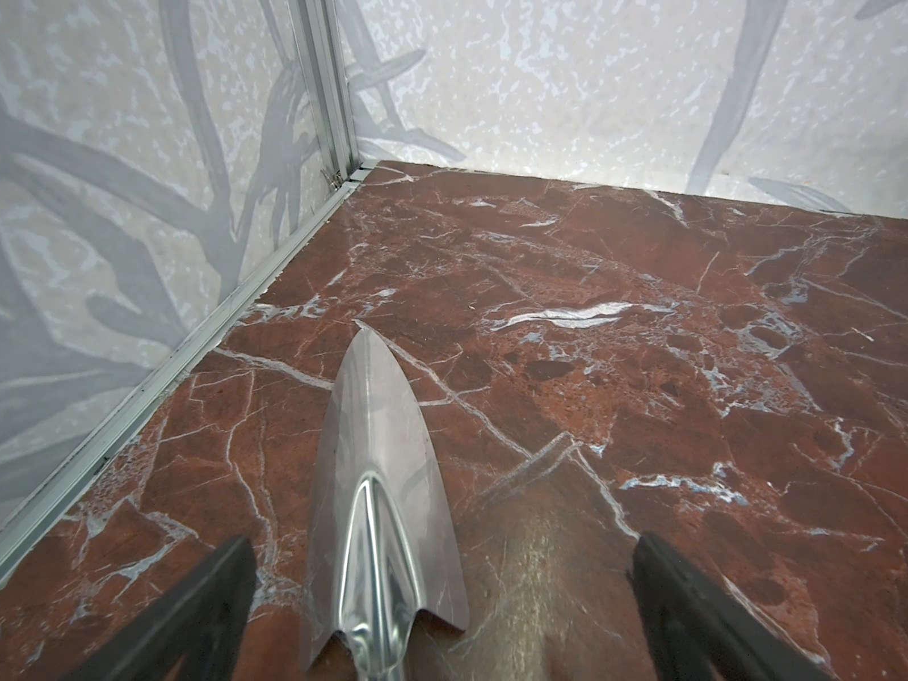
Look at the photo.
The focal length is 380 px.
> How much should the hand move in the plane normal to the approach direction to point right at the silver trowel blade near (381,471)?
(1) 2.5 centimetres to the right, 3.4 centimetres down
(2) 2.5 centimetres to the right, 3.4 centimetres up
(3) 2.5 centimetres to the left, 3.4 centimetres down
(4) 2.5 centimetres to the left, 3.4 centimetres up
3
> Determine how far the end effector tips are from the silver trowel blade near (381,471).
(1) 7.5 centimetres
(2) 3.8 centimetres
1
